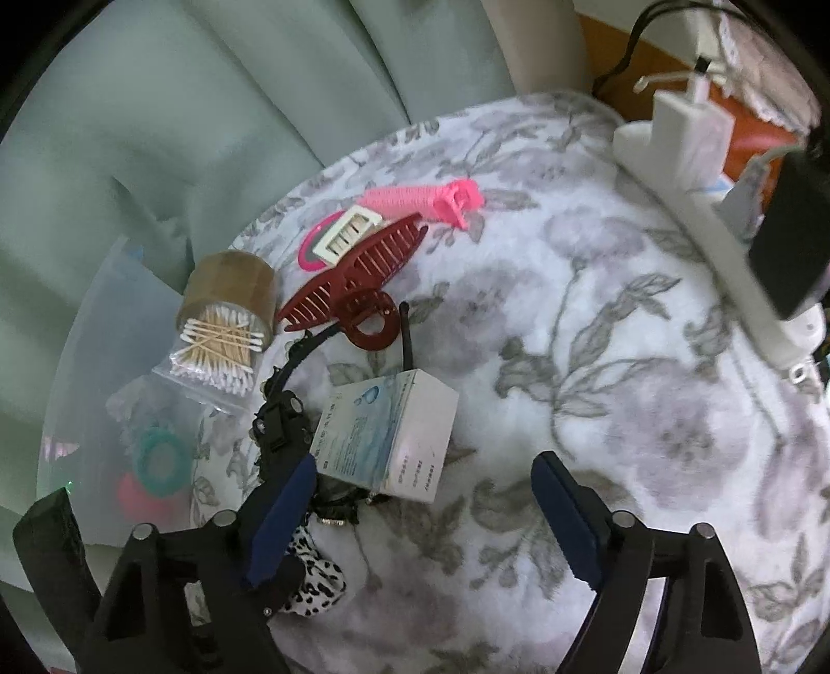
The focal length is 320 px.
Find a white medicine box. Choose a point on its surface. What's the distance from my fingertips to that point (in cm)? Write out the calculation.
Where the fingertips would meet: pixel (422, 452), depth: about 12.9 cm
White medicine box: pixel (387, 433), depth: about 10.8 cm
Ahead = object depth - fingertip depth = 10.8 - 12.9 = -2.1 cm
Right of the fingertips: about -1.3 cm
Down from the fingertips: about -1.3 cm
Distance = sqrt(ahead^2 + right^2 + down^2) = sqrt((-2.1)^2 + (-1.3)^2 + (-1.3)^2) = 2.8 cm
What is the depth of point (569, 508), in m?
0.075
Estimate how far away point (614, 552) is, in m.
0.057
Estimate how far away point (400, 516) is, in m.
0.142
